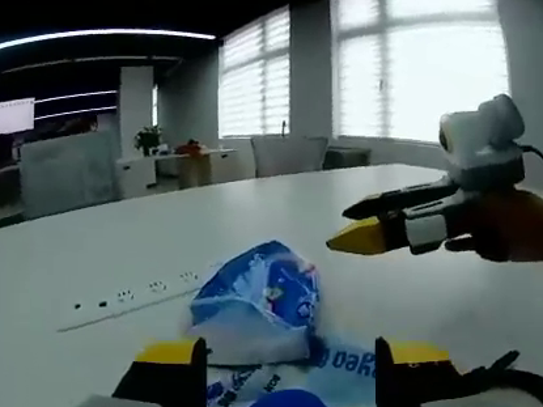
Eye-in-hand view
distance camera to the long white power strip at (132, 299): 0.277 metres.
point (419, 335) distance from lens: 0.204 metres.
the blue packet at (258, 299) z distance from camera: 0.201 metres.
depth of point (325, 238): 0.450 metres.
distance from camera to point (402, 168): 1.436 metres.
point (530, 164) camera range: 1.308 metres.
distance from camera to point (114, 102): 5.186 metres.
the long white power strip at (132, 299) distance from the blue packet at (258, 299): 0.173 metres.
